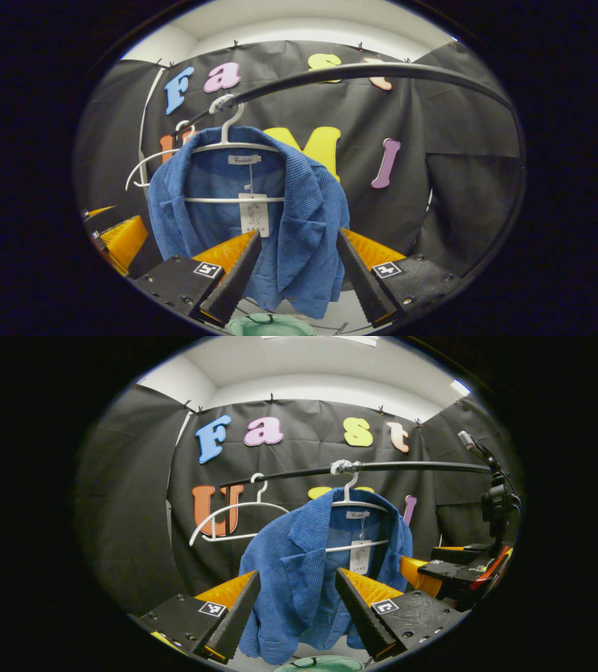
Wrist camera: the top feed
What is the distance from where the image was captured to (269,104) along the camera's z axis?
0.63m

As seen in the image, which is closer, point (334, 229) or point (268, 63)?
point (334, 229)

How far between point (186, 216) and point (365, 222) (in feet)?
2.71

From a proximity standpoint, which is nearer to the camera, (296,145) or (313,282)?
(313,282)

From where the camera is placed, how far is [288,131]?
24.89 inches

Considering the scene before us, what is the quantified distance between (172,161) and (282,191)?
0.644ft

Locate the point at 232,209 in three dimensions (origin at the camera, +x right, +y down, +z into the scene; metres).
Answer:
(-0.120, 0.085, 0.249)

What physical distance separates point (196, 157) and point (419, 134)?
1038mm

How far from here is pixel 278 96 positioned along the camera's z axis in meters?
0.63

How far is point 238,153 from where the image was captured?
0.22 metres

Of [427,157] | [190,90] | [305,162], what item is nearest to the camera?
[305,162]

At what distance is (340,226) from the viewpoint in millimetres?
251

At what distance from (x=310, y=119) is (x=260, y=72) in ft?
1.29

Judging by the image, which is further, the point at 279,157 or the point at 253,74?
the point at 253,74

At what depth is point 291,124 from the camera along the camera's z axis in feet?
2.09

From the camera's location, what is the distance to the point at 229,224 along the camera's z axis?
0.25 meters

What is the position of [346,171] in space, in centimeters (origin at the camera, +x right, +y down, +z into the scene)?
(21.4, 2.0, 66.8)

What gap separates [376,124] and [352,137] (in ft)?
0.60

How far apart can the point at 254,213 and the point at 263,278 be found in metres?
0.19

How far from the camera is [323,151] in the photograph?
0.65 m

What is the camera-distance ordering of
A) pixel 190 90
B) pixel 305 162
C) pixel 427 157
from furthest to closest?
1. pixel 427 157
2. pixel 190 90
3. pixel 305 162

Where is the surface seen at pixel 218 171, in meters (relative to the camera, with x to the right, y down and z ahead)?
(-0.134, 0.005, 0.226)

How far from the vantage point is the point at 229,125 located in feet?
0.69
